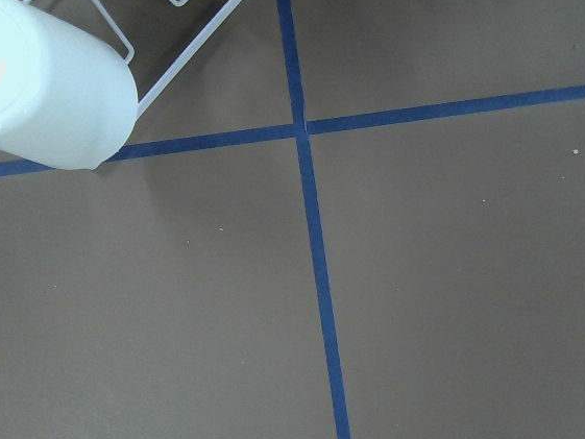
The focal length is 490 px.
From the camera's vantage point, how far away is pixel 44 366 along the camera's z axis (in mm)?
354

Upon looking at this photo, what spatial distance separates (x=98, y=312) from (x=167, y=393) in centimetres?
7.7

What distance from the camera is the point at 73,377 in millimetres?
354

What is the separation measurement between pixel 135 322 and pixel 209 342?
0.055 m

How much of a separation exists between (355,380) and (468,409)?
0.088 meters

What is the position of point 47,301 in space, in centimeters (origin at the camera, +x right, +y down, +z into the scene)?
(-17.6, 5.9, 35.2)

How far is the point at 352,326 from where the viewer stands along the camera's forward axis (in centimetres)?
35.3

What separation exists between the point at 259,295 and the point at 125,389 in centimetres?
11.9

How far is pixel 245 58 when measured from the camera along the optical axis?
346 mm

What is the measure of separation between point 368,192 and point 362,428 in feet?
0.572

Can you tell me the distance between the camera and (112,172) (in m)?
0.349

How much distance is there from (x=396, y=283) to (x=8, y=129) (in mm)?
258

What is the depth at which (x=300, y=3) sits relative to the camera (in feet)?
1.130

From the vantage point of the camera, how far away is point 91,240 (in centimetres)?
35.1

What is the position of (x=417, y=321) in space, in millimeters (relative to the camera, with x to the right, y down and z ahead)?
(92, 75, 353)

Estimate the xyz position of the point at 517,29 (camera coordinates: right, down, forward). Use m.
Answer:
(0.161, -0.136, 0.344)

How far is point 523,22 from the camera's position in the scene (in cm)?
34.4

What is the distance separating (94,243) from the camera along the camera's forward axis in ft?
1.151
